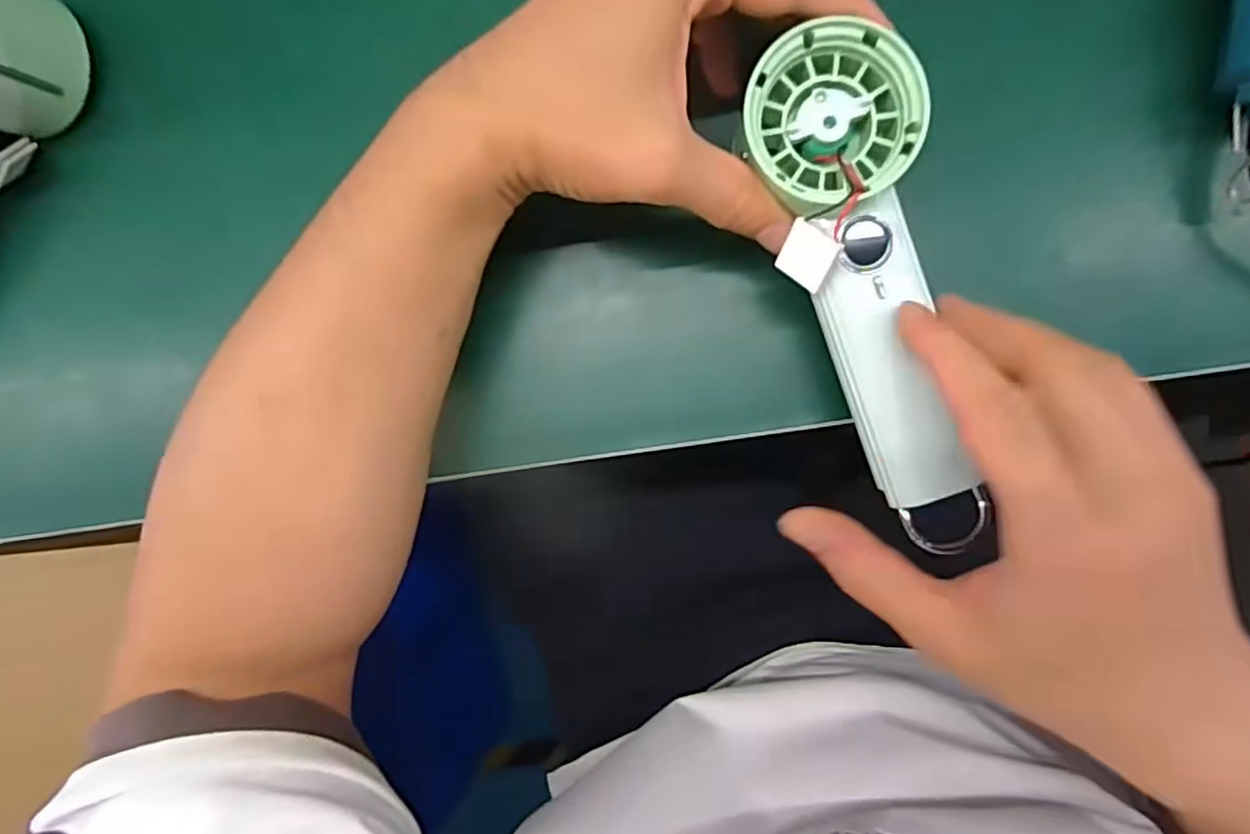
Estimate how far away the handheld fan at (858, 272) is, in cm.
24.2
